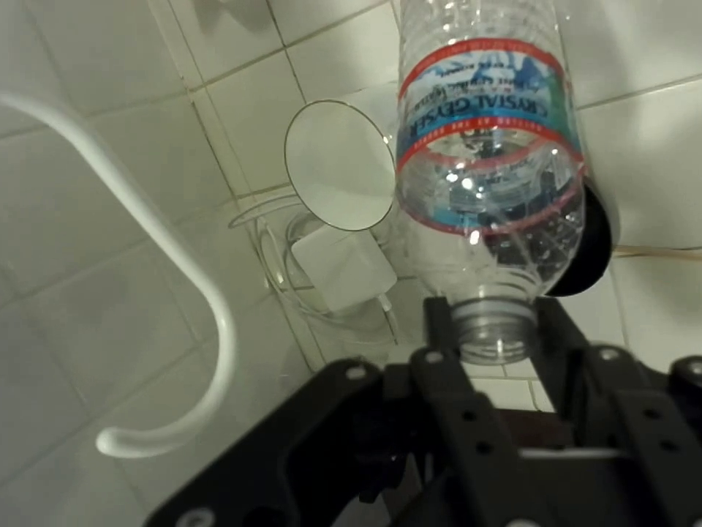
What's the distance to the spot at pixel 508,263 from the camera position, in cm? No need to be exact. approx. 16 cm
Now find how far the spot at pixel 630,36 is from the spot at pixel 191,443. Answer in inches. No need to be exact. approx. 19 in
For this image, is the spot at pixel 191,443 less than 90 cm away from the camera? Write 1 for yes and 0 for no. 1
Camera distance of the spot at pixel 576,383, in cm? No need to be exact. approx. 13 cm
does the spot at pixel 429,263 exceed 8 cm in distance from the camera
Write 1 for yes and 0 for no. 1
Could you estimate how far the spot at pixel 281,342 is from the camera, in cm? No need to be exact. approx. 60 cm
